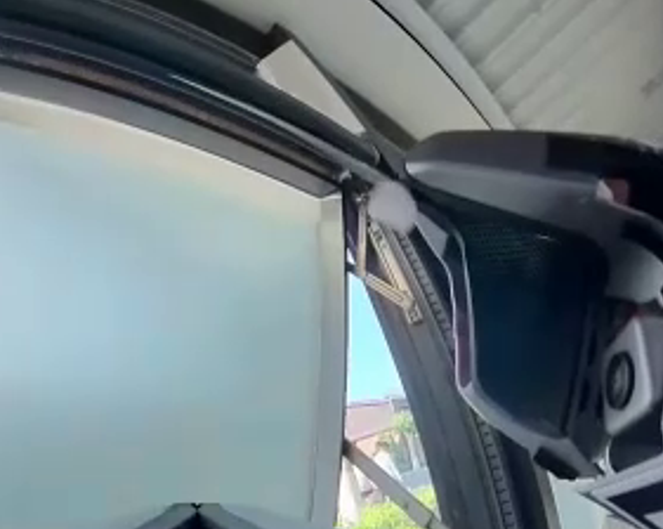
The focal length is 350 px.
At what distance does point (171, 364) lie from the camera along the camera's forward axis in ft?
1.39

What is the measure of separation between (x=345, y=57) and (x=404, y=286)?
107.2 centimetres

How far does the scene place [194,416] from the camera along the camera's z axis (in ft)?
1.41

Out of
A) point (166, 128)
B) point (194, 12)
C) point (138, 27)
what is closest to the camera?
point (138, 27)

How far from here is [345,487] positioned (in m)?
0.57

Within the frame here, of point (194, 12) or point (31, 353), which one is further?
point (194, 12)

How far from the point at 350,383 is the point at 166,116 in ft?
1.73

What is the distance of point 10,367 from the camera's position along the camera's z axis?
0.26 metres

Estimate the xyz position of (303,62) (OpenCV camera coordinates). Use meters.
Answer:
(-0.047, -0.551, 0.964)

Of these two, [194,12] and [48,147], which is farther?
[194,12]

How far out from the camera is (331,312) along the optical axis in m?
0.67

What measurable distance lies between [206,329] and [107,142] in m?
0.31

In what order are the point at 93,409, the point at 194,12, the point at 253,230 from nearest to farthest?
the point at 93,409 → the point at 253,230 → the point at 194,12

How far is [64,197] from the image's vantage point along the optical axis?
1.194 feet

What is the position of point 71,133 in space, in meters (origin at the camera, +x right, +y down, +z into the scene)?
(-0.327, -0.196, 0.389)

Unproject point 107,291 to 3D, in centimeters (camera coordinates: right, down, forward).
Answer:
(-27.1, 2.7, 38.0)

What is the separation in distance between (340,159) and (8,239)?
21.48 inches

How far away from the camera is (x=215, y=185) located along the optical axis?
560 millimetres

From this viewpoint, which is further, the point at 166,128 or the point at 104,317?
the point at 166,128

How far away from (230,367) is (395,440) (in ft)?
0.97

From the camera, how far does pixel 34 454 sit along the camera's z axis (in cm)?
25.5

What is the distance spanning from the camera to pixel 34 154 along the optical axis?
0.34 meters

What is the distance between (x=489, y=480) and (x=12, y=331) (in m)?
0.61
